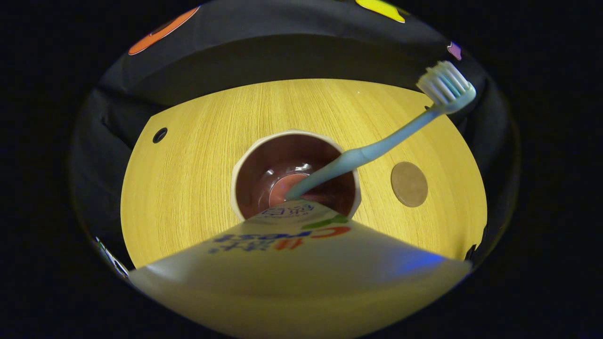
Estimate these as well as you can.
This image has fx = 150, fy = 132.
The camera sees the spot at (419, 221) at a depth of 24.5 cm.
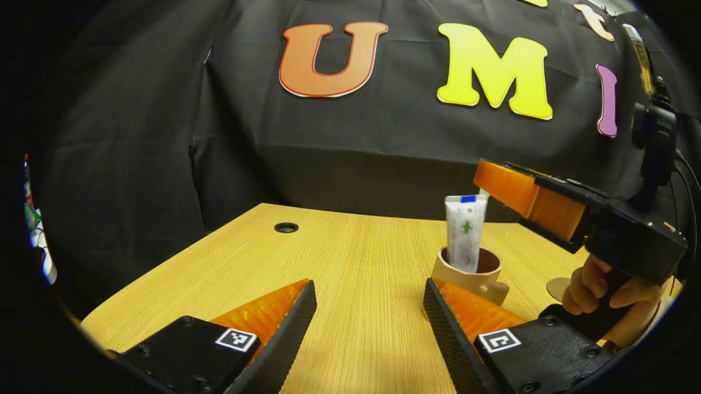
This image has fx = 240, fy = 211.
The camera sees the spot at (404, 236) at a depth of 43.5 cm.
